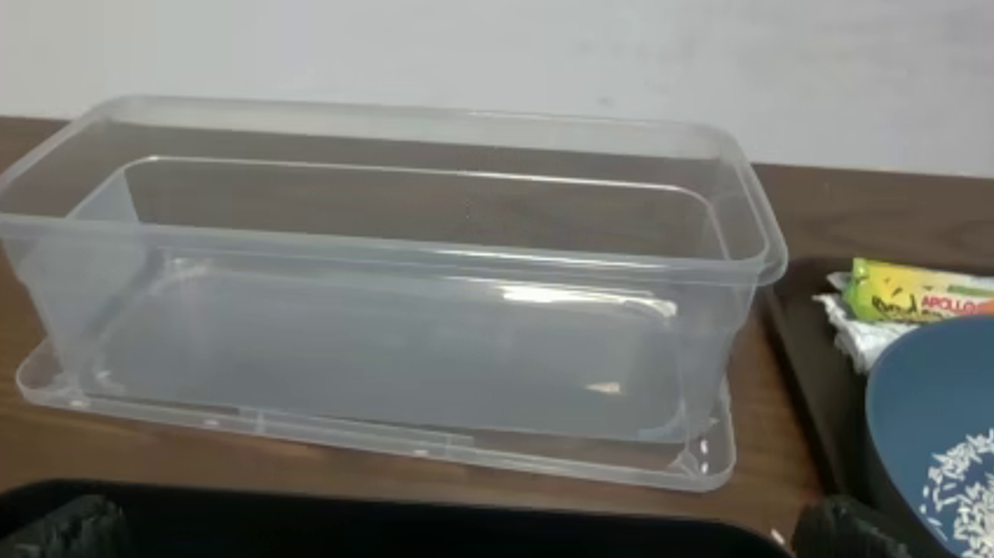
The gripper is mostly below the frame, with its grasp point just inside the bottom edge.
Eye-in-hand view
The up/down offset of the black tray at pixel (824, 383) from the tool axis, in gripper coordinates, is 136 millimetres down.
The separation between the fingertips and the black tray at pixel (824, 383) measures 319 millimetres.
